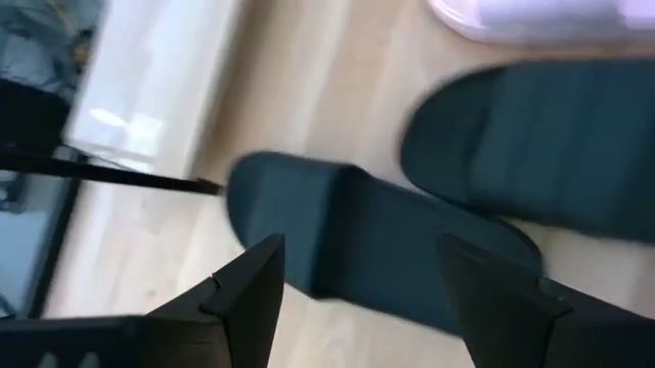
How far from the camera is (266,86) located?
0.310 m

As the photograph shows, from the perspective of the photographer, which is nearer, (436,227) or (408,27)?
(436,227)

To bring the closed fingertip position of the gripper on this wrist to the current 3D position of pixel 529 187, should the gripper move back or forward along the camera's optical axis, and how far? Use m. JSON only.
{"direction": "forward", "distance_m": 0.053}

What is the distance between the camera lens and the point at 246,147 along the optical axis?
31.2 centimetres

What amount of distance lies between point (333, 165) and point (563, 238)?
0.147m

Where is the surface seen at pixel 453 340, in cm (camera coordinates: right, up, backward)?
(8.2, -10.1, -21.7)

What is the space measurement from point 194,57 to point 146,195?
0.166 meters

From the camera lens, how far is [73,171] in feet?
0.684

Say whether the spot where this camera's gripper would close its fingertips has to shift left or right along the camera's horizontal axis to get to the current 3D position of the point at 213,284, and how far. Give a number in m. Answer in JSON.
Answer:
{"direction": "left", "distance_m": 0.035}

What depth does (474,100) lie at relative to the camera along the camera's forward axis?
207 millimetres

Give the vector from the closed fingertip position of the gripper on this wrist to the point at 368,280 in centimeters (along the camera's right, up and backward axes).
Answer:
(1.5, -4.1, -10.4)

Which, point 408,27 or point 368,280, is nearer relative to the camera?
point 368,280

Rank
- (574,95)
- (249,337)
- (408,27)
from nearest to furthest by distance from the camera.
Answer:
(249,337)
(574,95)
(408,27)

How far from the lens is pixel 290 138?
292 mm

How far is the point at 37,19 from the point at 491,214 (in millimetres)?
2836

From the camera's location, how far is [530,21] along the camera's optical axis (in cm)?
19.5

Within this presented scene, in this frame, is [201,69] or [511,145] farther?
[201,69]

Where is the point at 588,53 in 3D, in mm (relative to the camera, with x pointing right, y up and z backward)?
(162, 83, -204)

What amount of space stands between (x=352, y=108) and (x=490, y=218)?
135 millimetres

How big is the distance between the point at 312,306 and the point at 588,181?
0.198 meters

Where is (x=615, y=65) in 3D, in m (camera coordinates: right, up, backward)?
(0.131, 0.056, -0.150)

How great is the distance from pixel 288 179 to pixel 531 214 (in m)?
0.147

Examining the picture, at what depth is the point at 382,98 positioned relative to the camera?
0.260 meters

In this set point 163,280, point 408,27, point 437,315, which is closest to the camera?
point 437,315

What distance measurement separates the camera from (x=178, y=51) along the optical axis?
30.4 centimetres

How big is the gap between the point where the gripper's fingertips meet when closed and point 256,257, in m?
0.038

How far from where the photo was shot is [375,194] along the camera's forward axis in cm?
22.1
